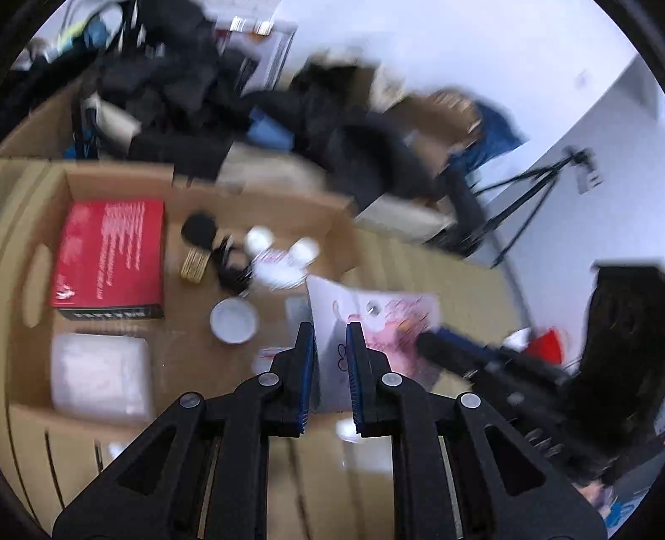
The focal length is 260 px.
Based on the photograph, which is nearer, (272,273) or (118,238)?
(118,238)

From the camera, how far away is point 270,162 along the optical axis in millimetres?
338

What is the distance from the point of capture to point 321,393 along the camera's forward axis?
11.8cm

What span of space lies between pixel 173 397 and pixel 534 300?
8.095 feet

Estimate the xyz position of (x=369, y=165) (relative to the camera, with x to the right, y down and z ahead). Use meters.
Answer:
(0.056, -0.156, 0.360)

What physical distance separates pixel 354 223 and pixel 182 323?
0.645 ft

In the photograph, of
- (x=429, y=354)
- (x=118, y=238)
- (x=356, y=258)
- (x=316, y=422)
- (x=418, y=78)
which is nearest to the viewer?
(x=429, y=354)

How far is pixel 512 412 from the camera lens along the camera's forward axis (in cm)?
8.1

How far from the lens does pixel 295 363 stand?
0.085m

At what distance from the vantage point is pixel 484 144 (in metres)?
0.669

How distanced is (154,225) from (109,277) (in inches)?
2.44

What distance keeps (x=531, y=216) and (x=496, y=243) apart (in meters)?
1.489

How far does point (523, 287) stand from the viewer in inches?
72.55

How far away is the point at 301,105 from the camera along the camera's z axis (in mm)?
474

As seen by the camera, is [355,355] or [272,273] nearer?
[355,355]

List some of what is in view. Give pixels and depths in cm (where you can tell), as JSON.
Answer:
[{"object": "open cardboard box", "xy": [33, 265]}, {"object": "pouch", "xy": [382, 315], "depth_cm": 14.9}, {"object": "red book", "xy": [108, 253], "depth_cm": 15.0}, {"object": "white packet", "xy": [100, 374]}, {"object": "tripod", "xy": [517, 203], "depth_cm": 87.5}, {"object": "round white lid", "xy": [233, 321], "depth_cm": 20.3}]

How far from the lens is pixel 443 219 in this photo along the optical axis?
52.5 centimetres

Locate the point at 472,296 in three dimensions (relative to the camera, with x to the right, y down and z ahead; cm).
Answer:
(28.9, 5.5, 47.5)
